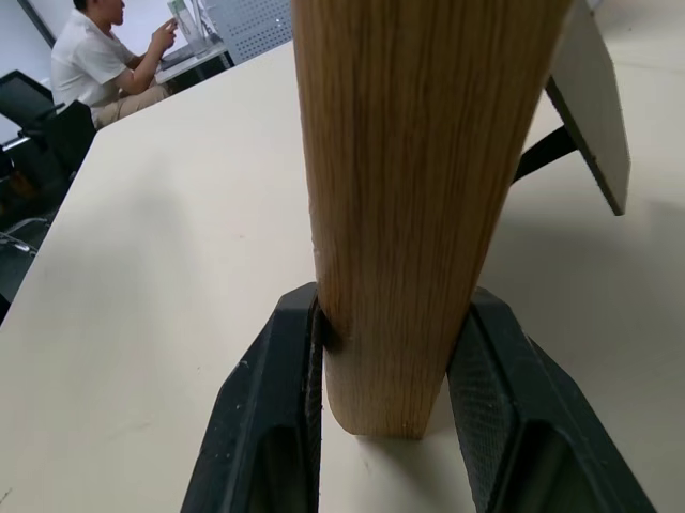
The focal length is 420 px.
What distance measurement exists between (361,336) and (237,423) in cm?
2.9

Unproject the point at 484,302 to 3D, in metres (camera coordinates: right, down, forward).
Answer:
(0.026, 0.009, 0.076)

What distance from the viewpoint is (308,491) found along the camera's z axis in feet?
0.219

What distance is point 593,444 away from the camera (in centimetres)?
5.7

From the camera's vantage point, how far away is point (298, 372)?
64 mm

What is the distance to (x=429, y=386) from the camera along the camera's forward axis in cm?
9.1

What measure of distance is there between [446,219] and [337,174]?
0.68 inches

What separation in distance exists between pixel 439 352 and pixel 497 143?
0.041 metres

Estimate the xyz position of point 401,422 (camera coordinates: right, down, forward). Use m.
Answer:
(0.016, 0.042, 0.106)

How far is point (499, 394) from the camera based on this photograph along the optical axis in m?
0.062

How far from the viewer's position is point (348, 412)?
0.105 m

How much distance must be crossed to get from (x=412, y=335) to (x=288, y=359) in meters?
0.025

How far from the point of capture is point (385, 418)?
0.105 metres

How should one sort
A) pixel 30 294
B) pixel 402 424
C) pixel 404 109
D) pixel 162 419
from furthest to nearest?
1. pixel 30 294
2. pixel 162 419
3. pixel 402 424
4. pixel 404 109

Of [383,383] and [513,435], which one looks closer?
[513,435]

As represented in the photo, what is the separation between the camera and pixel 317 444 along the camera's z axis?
0.232 ft

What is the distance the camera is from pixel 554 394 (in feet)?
0.199

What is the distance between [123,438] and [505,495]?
14.0cm

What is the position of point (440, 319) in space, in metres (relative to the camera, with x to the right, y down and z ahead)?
(0.018, 0.011, 0.074)

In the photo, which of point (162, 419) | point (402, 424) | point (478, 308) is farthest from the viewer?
point (162, 419)

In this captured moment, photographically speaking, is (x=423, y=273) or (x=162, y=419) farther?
(x=162, y=419)

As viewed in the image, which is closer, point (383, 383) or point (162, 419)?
point (383, 383)
